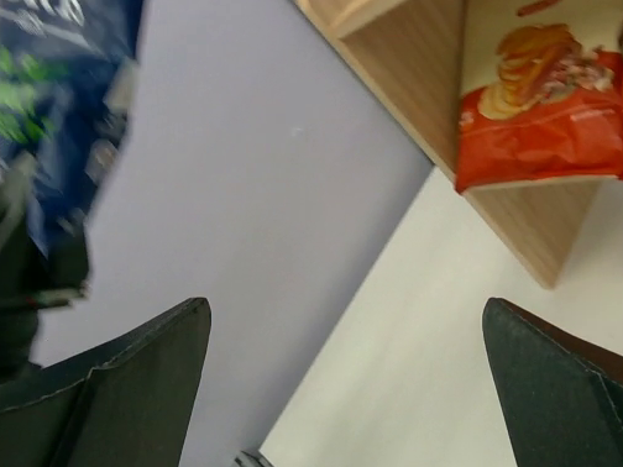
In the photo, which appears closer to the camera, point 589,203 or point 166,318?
point 166,318

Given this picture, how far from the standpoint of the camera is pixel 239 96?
34.06 inches

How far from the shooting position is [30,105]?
9.81 inches

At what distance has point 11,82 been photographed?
255mm

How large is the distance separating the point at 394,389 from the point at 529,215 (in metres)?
0.32

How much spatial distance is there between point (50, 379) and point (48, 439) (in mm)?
17

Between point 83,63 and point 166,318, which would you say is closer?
point 166,318

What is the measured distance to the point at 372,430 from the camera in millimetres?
680

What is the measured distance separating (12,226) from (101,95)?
0.295 feet

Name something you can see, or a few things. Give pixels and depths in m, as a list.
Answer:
- cassava bags (544,83): 0.415 m
- held bag (61,94): 0.236 m

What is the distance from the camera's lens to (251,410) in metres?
0.89

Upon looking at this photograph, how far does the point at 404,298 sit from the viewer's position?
81.9cm

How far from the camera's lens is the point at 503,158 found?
0.44 metres

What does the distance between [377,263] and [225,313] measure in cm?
30.5

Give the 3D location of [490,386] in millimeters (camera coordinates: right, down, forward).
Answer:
(222, 190, 581)

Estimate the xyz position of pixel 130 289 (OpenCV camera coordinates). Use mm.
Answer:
(-287, 90, 790)

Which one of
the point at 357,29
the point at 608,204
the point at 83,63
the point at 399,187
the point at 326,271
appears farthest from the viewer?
the point at 399,187

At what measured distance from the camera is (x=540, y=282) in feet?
1.98
